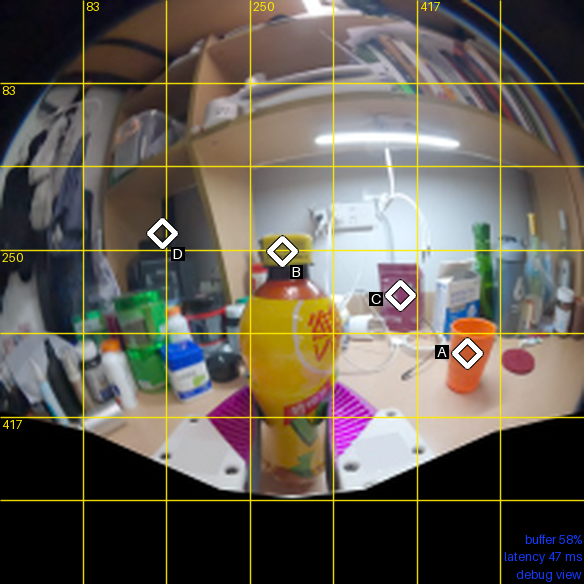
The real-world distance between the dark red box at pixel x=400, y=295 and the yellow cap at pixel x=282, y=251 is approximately 44.8 cm.
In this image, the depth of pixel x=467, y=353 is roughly 22.2 cm.
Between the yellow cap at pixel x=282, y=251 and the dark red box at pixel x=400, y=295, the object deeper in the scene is the dark red box.
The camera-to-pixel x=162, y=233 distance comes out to 72.1 cm.
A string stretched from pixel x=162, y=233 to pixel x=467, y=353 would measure 91.4 cm.
